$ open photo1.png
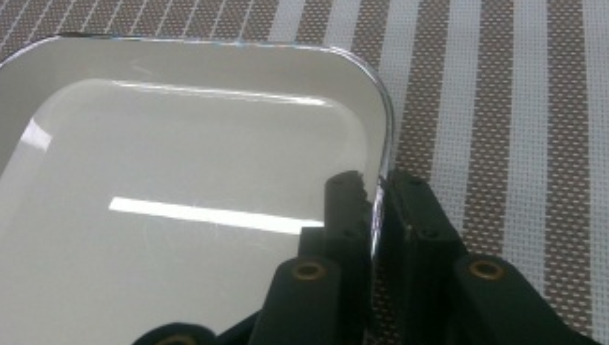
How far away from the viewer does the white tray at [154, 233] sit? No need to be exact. In camera coordinates, the white tray at [154, 233] has a depth of 5 inches.
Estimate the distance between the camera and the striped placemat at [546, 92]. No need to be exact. Relative to the camera, the striped placemat at [546, 92] sits at a depth of 5 inches.
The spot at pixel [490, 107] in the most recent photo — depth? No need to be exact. From where the picture was taken, the spot at pixel [490, 107] in the most recent photo is about 5 inches away.
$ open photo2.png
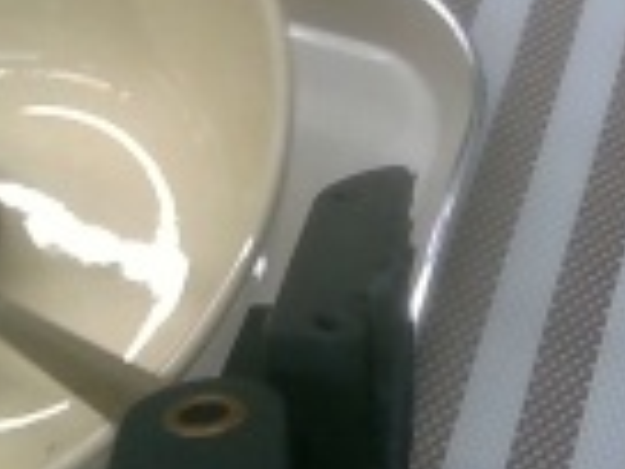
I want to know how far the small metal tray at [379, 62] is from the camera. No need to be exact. Relative to the camera, the small metal tray at [379, 62] sits at a depth of 9 inches.
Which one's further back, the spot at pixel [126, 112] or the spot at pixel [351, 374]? Checking the spot at pixel [126, 112] against the spot at pixel [351, 374], the farther from the camera turns out to be the spot at pixel [126, 112].
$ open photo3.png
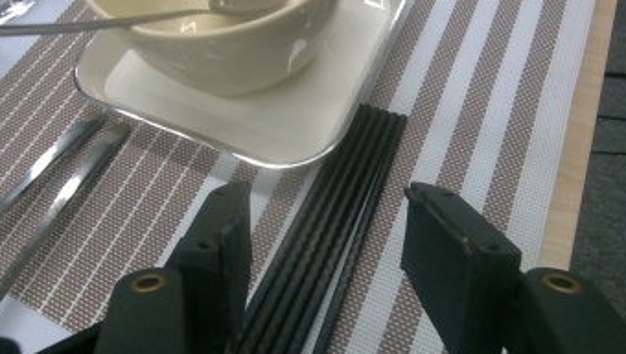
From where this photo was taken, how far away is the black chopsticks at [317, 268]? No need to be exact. The estimated depth of the black chopsticks at [317, 268] from the camera is 7 inches.
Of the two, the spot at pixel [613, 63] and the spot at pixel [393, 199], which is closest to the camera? Of the two, the spot at pixel [613, 63] and the spot at pixel [393, 199], the one nearest the camera is the spot at pixel [393, 199].
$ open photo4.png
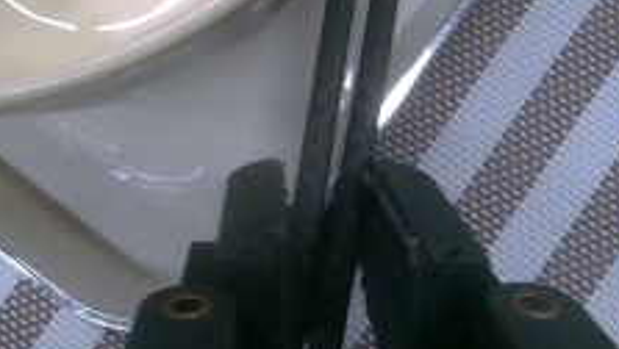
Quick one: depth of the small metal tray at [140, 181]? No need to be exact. Judging by eye, the small metal tray at [140, 181] is 5 inches from the camera.
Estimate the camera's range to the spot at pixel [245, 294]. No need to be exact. Seen from the camera, the spot at pixel [245, 294] lies at a depth of 3 inches.
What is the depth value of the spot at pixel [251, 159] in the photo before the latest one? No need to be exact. The z-distance from the camera to the spot at pixel [251, 159] in the photo before the latest one is 7 inches.
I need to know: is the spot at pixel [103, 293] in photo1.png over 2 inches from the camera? Yes
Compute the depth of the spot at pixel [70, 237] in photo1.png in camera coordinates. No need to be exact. Judging by eye, the spot at pixel [70, 237] in photo1.png is 6 inches from the camera.
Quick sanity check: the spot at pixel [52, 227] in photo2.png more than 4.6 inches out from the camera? Yes
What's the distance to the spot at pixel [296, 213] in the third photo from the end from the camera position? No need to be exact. The distance from the camera to the spot at pixel [296, 213] in the third photo from the end is 8 inches.
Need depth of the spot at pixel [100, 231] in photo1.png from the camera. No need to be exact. The spot at pixel [100, 231] in photo1.png is at a depth of 6 inches.
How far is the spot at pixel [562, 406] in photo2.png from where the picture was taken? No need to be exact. Judging by eye, the spot at pixel [562, 406] in photo2.png is 7 inches from the camera.
